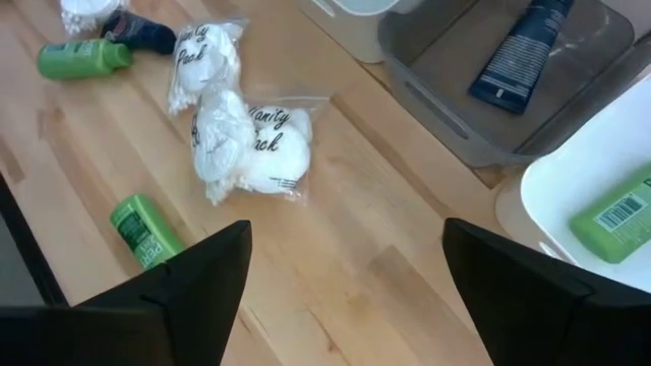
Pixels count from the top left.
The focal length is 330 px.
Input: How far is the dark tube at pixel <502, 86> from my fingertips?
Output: 23.1 cm
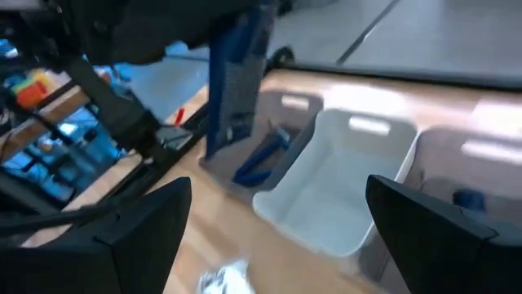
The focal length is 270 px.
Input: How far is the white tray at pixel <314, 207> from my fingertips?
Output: 29.0 cm
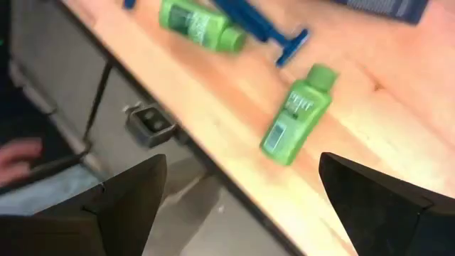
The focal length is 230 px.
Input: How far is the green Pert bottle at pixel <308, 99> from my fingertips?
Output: 11.7 cm
